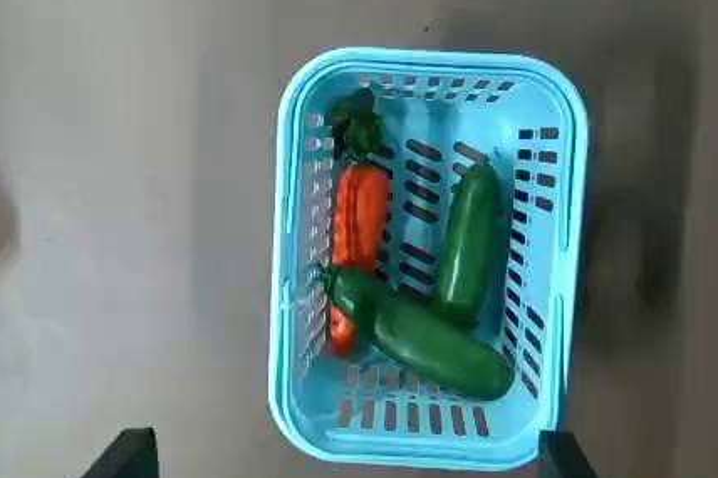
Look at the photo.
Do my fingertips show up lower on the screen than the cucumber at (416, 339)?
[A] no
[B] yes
B

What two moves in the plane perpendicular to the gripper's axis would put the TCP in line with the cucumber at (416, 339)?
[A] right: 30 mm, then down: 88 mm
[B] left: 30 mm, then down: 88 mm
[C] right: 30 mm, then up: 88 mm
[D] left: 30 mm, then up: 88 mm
A

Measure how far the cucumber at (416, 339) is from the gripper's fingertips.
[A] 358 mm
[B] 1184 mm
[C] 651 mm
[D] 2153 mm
A

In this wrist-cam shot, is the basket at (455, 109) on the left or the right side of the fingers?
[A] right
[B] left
A

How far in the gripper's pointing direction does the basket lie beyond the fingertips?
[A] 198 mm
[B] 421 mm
B

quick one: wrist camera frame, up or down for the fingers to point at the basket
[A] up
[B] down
A

